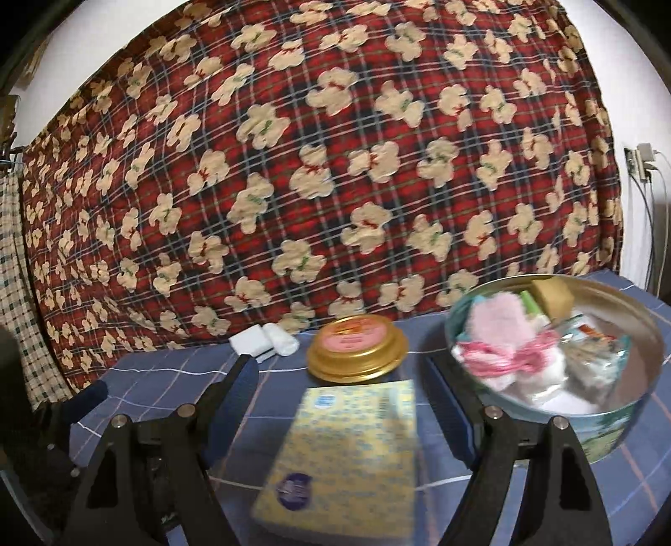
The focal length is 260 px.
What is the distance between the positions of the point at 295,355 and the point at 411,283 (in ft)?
0.70

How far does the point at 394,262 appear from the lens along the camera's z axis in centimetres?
38.9

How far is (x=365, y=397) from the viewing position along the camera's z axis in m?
0.19

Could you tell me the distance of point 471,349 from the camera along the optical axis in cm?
21.7

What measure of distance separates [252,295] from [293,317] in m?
0.08

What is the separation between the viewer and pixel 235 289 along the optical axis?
1.292 feet

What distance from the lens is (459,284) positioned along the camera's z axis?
0.40 meters

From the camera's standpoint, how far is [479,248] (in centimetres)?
37.8

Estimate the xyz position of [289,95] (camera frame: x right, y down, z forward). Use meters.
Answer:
(-0.068, -0.271, 0.284)

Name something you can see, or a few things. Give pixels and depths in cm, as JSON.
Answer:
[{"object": "pink fluffy cloth", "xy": [499, 321], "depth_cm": 23.6}, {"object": "tissue pack", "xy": [342, 456], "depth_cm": 13.8}]

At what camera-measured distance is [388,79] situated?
27.9cm

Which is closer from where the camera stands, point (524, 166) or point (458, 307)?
point (458, 307)

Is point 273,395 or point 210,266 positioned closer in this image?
point 273,395

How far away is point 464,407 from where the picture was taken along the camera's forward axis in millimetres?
75

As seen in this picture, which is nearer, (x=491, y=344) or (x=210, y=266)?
(x=491, y=344)

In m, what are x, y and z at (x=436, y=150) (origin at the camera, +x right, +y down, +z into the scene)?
(0.143, -0.202, 0.318)

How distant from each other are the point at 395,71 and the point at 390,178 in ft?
0.58

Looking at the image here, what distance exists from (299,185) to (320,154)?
5.3 centimetres
